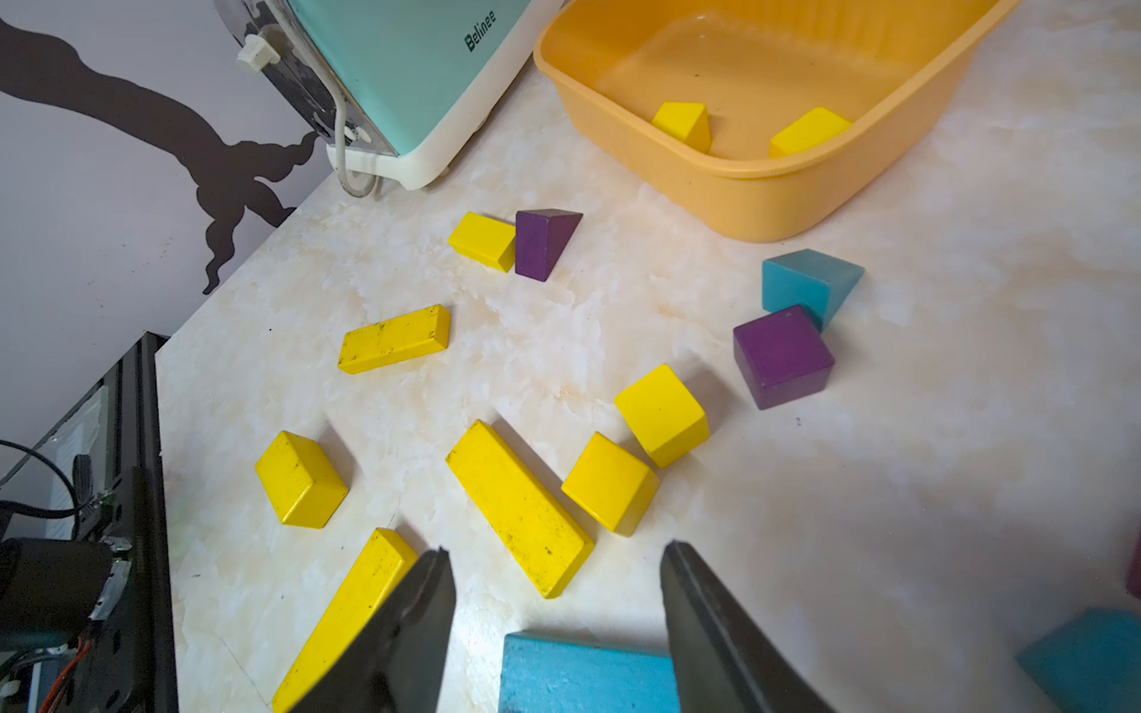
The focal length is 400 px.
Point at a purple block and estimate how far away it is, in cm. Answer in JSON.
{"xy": [544, 229], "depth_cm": 26.5}
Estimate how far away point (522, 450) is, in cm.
23.0
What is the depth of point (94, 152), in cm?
40.8
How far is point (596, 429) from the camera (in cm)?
21.8
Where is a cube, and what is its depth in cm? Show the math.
Pixel: (663, 414)
Opposite edges: (635, 435), (692, 396)
Span in pixels = √((692 − 635)² + (435 − 396)²) = 69 px
Actual span ≈ 3.0 cm
Distance = focal length × actual span / span in pixels = 400 × 3.0 / 69 = 17.4 cm
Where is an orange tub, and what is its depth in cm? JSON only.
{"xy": [766, 60], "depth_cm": 28.0}
